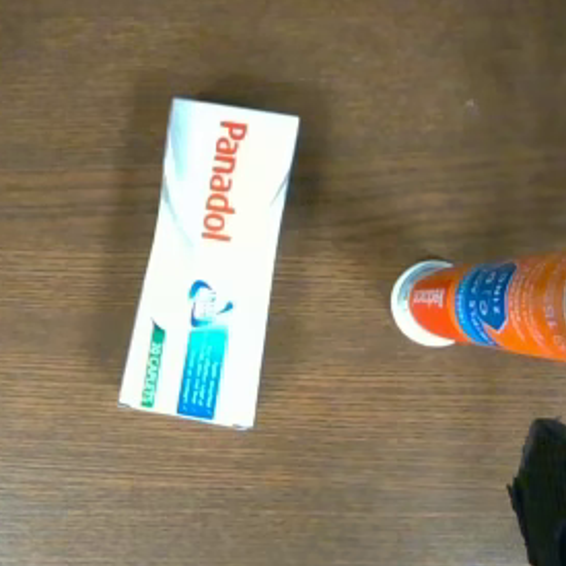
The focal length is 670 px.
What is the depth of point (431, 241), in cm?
28.0
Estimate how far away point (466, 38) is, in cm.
29.1
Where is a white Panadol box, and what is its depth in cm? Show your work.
Position in the image: (202, 317)
Opposite edges: (185, 416), (235, 108)
Span in pixels = sqrt((235 - 185)**2 + (416 - 108)**2) = 312 px
Physical span ~ 12.0 cm
Depth = focal length * physical span / span in pixels = 670 * 12.0 / 312 = 25.8 cm
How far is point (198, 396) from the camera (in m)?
0.249
